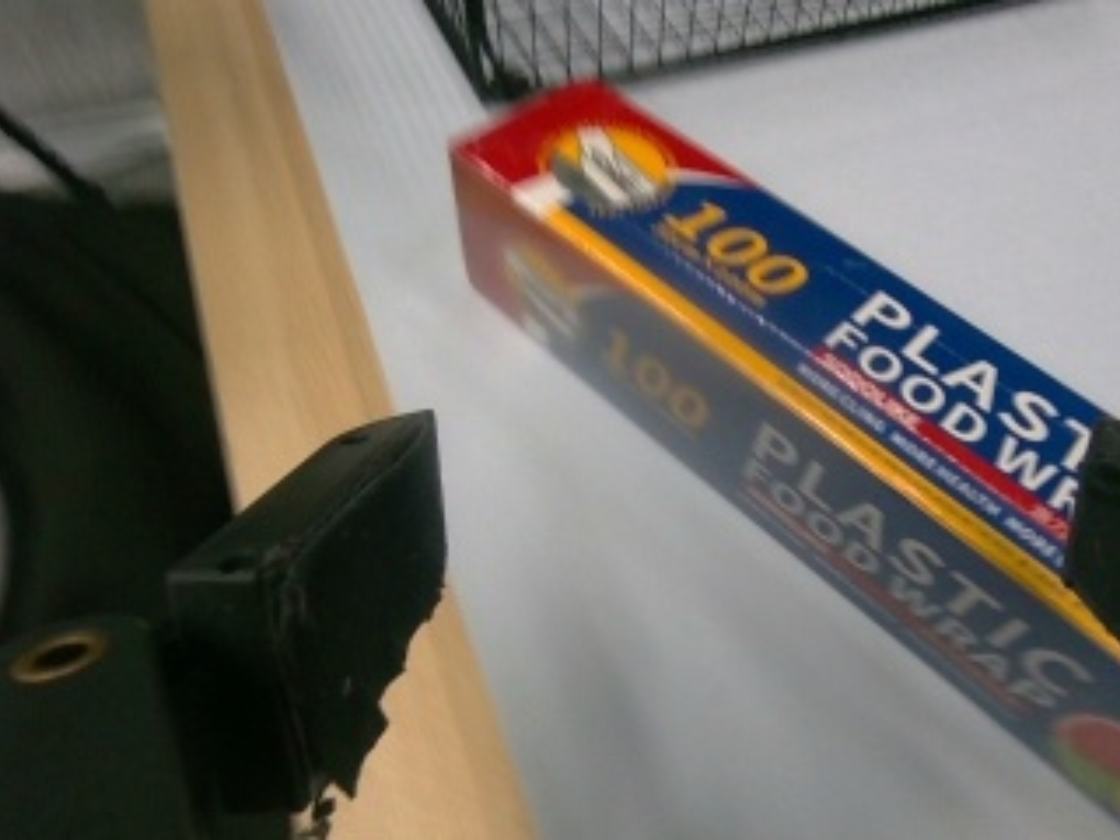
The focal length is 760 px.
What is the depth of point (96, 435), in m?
0.22
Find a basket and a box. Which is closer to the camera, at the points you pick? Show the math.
Basket: at (533, 43), depth ≈ 30.9 cm
Box: at (876, 428), depth ≈ 16.2 cm
Depths: 16.2 < 30.9
Closer to the camera: box
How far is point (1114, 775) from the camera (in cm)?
16.3
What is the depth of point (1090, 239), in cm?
28.2
